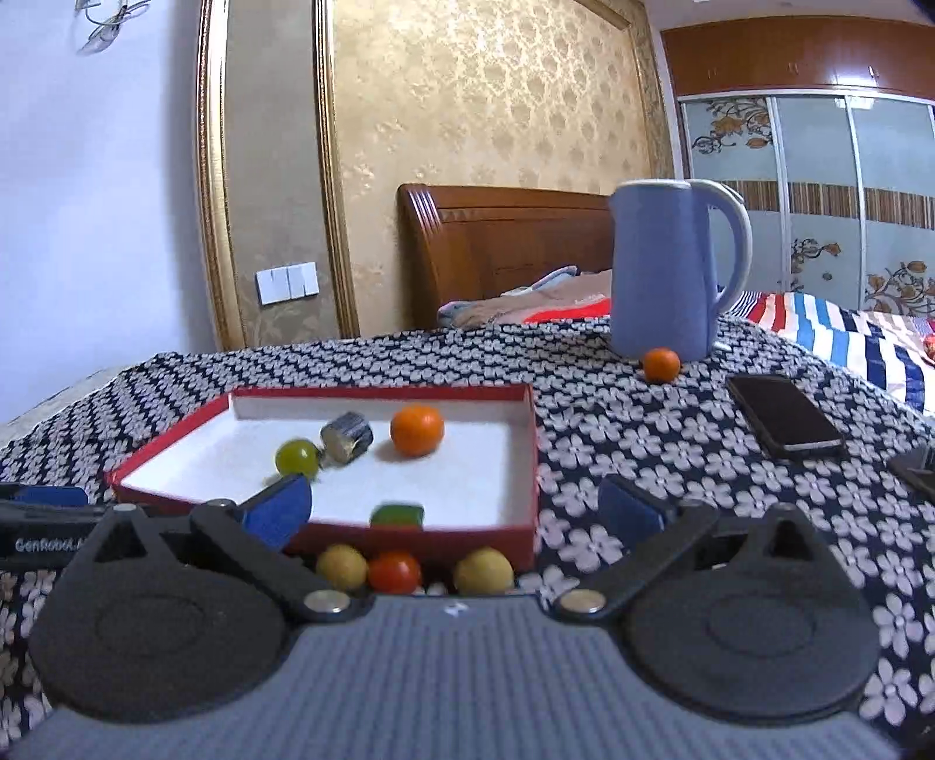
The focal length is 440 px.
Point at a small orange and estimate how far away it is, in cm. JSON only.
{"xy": [416, 428], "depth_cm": 33.5}
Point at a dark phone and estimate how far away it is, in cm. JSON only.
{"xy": [783, 418], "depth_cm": 30.5}
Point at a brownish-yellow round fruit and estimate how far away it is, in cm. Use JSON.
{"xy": [342, 566], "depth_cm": 20.5}
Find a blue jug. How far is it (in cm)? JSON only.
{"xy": [667, 301], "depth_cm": 49.5}
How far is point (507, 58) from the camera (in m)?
1.556
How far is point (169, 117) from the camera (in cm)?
86.7
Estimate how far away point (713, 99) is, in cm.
260.3
